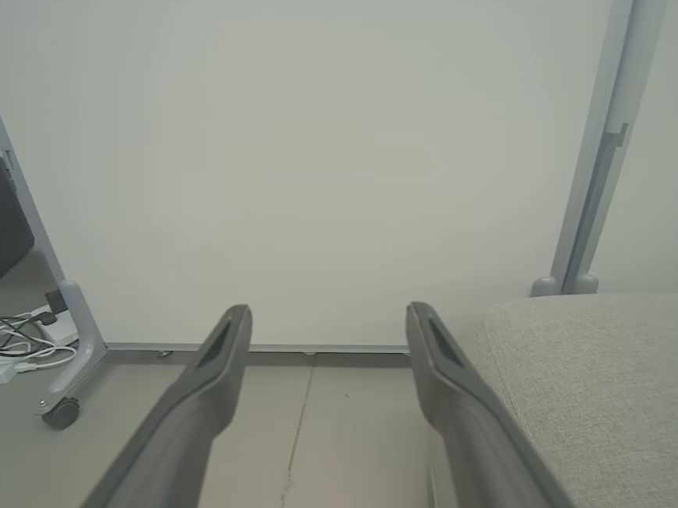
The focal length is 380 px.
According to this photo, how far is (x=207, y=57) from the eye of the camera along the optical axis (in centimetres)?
58.4

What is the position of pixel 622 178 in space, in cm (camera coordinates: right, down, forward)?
(46.4, -12.3, 63.8)

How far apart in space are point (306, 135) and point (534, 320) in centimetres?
43.2

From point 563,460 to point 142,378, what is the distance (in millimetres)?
856

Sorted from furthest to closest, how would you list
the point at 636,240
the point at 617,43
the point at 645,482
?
the point at 636,240 > the point at 617,43 > the point at 645,482

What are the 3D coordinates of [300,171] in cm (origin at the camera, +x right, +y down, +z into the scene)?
(-6.6, -13.8, 65.2)

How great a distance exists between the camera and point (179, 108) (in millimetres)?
615

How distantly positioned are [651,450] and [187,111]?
0.689 meters

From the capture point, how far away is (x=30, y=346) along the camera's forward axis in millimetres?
931

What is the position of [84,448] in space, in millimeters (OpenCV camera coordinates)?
(-481, 367, 665)

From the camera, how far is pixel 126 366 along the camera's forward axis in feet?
2.888

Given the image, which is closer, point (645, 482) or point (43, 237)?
point (645, 482)

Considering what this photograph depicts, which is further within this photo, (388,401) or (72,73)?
(388,401)

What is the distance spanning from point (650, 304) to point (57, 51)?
877mm

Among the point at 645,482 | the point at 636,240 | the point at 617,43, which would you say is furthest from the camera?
the point at 636,240

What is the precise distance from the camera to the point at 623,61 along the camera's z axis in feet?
1.868

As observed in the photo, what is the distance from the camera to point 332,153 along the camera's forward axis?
63.8 cm

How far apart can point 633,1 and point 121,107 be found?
0.770m

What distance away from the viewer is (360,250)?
712mm

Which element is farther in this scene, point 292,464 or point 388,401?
point 388,401

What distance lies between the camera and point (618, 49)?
562 millimetres

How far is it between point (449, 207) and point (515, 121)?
0.161 metres

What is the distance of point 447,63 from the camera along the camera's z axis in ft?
1.898
